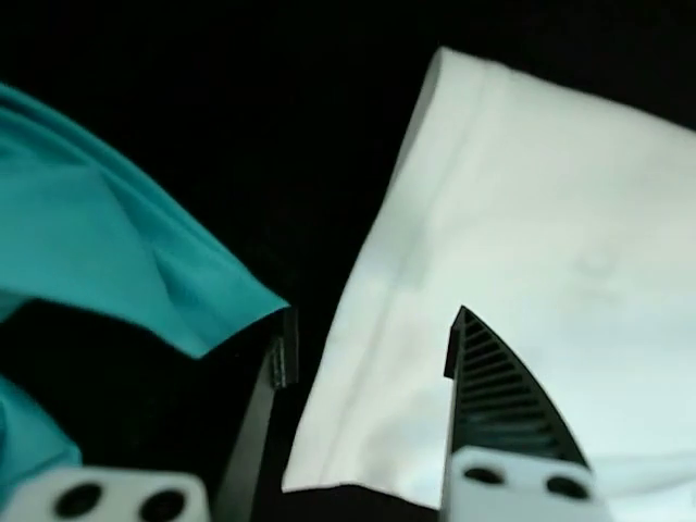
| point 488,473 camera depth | 7.6 cm |
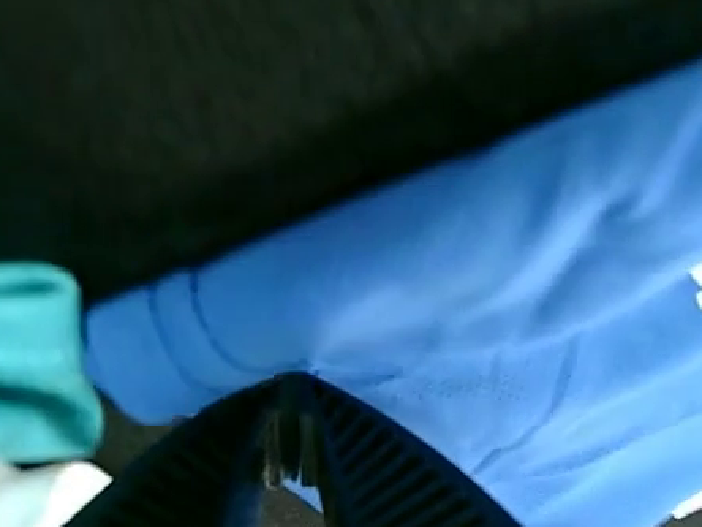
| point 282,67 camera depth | 10.9 cm |
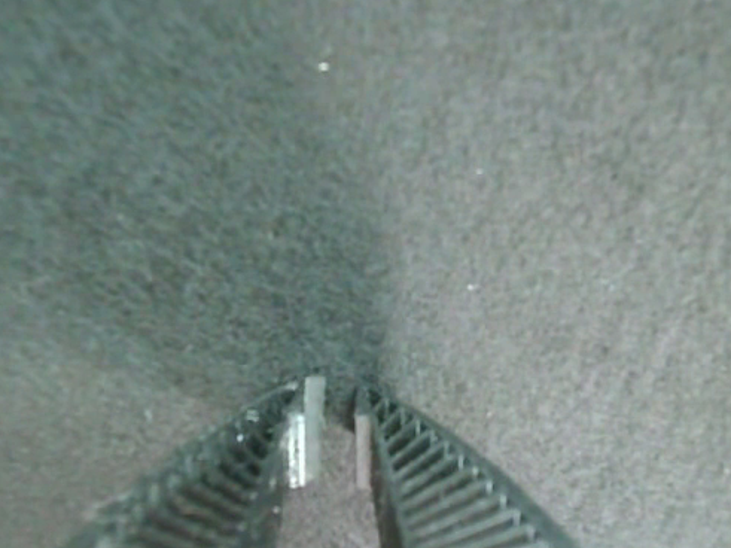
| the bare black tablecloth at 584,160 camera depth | 13.3 cm |
